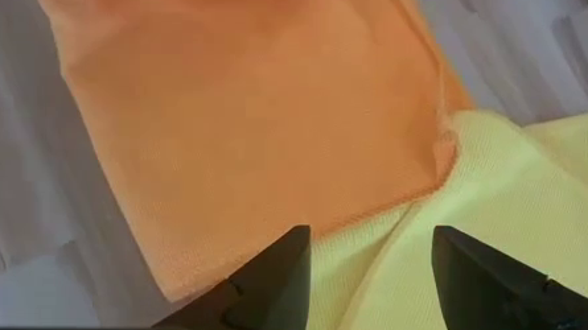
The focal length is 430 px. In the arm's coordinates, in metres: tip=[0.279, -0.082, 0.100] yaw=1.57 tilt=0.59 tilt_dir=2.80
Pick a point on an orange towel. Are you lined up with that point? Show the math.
Orange towel: at (238, 99)
Spot straight below the gripper: (304, 246)
Gap right in the picture ≈ -0.037 m
Gap up in the picture ≈ 0.077 m
Picture right, in the arm's axes = (cos(yaw), sin(yaw)) = (cos(1.57), sin(1.57)) = (0.001, 1.000)
Picture up, in the arm's axes = (-sin(yaw), cos(yaw)) = (-1.000, 0.001)
Move = gap right · picture right + gap up · picture up = -0.037 · (0.001, 1.000) + 0.077 · (-1.000, 0.001) = (-0.077, -0.037) m
Target = tip + move = (0.279, -0.082) + (-0.077, -0.037) = (0.202, -0.119) m
Distance to move = √((-0.077)² + (-0.037)²) = 0.085 m
Lined up (within 0.02 m)? 0.085 ≥ 0.02, so no
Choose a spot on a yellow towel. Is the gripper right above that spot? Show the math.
Yellow towel: at (542, 231)
Spot straight below the gripper: (304, 246)
Gap right in the picture ≈ 0.135 m
Gap up in the picture ≈ 0.009 m
Picture right, in the arm's axes = (cos(yaw), sin(yaw)) = (cos(1.57), sin(1.57)) = (0.001, 1.000)
Picture up, in the arm's axes = (-sin(yaw), cos(yaw)) = (-1.000, 0.001)
Move = gap right · picture right + gap up · picture up = 0.135 · (0.001, 1.000) + 0.009 · (-1.000, 0.001) = (-0.009, 0.135) m
Target = tip + move = (0.279, -0.082) + (-0.009, 0.135) = (0.270, 0.053) m
Distance to move = √((-0.009)² + 0.135²) = 0.135 m
Lined up (within 0.02 m)? 0.135 ≥ 0.02, so no
